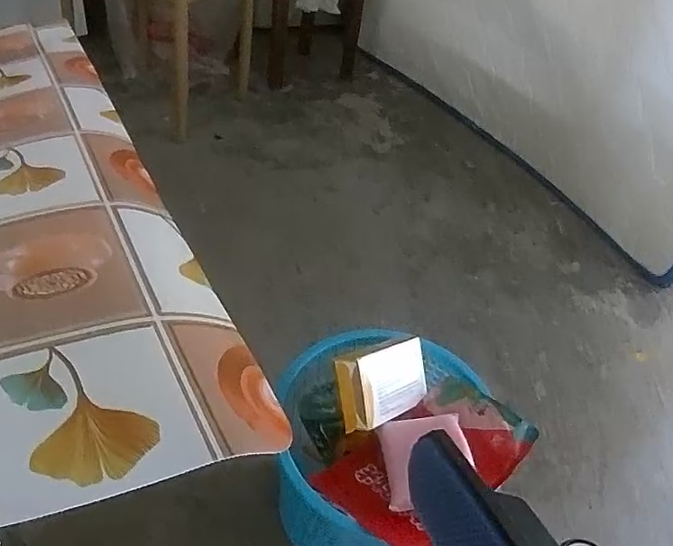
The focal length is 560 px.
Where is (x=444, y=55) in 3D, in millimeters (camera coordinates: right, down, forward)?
(369, -670, 1639)

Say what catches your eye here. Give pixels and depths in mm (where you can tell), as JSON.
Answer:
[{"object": "red packet", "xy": [367, 478], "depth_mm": 498}, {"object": "yellow-and-white carton", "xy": [382, 384], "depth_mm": 544}, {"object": "blue plastic waste basket", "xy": [303, 523]}]

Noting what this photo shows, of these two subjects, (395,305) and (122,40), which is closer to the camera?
(395,305)

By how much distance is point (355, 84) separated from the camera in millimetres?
1753

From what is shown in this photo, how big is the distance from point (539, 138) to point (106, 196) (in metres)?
1.362

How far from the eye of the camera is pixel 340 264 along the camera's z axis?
105.8 cm

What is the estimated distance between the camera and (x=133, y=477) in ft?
0.621

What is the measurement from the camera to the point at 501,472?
0.500 m

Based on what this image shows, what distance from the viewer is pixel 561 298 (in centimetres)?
111.1

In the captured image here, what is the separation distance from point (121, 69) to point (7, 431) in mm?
1676

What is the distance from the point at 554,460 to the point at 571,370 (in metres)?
0.208

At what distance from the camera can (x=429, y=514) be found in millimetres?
107

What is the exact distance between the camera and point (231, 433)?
0.709 ft

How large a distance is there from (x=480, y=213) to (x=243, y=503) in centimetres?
88.0

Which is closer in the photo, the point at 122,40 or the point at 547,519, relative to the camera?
the point at 547,519

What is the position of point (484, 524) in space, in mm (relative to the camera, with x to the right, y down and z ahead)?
(28, 42, 86)

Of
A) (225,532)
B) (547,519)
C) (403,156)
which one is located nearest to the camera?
(225,532)

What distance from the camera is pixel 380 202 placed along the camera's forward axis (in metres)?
1.242
